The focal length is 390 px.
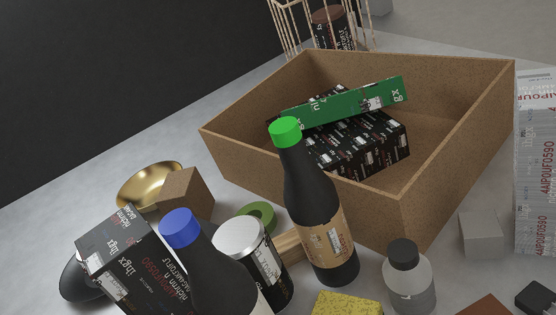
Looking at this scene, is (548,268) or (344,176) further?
(344,176)

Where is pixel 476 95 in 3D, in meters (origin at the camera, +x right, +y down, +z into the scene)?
(0.309, -0.096, 0.608)

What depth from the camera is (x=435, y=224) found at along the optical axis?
1.606ft

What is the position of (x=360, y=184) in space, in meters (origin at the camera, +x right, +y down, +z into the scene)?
(0.094, 0.030, 0.446)

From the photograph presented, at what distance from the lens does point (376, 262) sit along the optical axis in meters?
0.500

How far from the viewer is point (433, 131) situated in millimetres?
660

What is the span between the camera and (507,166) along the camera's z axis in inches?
21.79

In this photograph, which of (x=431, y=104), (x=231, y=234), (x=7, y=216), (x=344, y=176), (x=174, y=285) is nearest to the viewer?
(x=174, y=285)

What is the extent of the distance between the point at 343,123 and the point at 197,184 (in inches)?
10.46

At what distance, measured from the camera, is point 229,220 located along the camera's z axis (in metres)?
0.467

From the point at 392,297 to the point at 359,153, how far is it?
23.9 centimetres

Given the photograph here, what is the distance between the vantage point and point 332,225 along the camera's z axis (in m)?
0.431

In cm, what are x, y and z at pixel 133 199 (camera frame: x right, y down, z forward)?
(-28.9, 8.5, 78.1)

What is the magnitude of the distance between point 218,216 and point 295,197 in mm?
297

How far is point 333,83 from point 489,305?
527 mm

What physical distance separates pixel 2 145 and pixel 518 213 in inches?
40.92

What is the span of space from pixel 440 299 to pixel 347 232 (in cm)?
12.4

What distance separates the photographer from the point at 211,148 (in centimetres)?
70.1

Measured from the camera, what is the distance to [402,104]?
0.726 metres

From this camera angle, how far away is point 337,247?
450 millimetres

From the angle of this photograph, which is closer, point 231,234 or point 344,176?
point 231,234

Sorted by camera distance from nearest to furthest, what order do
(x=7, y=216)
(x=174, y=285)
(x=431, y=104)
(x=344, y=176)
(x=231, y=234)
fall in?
(x=174, y=285)
(x=231, y=234)
(x=344, y=176)
(x=431, y=104)
(x=7, y=216)

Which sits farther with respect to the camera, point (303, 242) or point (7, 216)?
point (7, 216)
